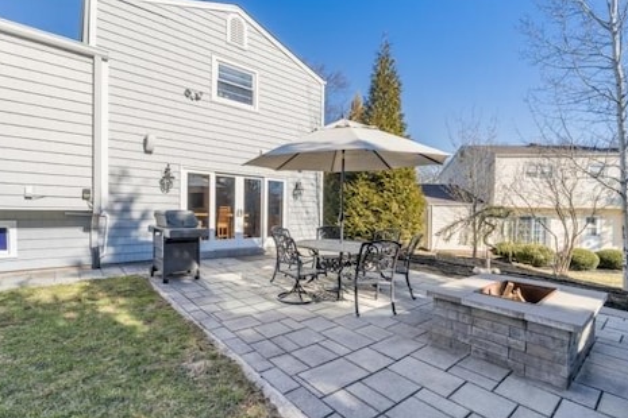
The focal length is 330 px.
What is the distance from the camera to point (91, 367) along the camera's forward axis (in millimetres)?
2504

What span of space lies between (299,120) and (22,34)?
5.80 metres

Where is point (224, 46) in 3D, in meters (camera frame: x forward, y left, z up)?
(7.72, 2.10, 3.77)

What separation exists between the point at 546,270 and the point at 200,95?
38.7ft

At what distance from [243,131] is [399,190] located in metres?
4.69

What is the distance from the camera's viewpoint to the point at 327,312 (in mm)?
3885

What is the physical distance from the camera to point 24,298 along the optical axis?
409 cm

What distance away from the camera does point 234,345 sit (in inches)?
116

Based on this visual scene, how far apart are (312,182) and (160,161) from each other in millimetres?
4094

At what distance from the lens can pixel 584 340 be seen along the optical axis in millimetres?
2751

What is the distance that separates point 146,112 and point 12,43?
2126 mm

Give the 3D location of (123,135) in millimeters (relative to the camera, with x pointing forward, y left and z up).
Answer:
(6276, 3702, 1415)

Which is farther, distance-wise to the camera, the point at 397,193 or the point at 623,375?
the point at 397,193

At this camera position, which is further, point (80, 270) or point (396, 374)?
point (80, 270)

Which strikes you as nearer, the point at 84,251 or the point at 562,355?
the point at 562,355

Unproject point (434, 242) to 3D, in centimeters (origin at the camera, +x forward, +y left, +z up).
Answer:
(1614, -580, -164)

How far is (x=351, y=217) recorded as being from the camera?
31.5 feet

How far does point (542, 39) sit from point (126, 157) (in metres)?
8.42

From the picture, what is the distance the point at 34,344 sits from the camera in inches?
112

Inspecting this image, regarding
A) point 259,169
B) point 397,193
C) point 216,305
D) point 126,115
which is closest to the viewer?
point 216,305

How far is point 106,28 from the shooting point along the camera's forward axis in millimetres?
6144

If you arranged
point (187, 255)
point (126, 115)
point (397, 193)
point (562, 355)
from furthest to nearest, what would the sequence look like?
point (397, 193), point (126, 115), point (187, 255), point (562, 355)

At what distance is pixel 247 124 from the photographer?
8.04 m
